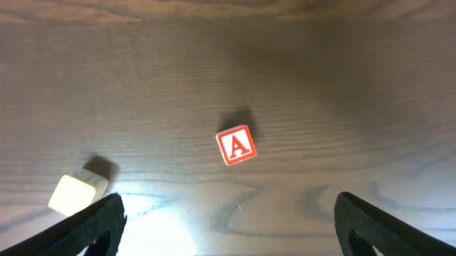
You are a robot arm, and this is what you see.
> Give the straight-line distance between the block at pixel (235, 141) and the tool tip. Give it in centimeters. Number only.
11.8
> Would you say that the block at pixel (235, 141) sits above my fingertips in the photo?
yes
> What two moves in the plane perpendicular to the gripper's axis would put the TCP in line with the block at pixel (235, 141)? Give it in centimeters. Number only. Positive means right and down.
[0.8, 2.8]
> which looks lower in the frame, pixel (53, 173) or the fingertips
the fingertips
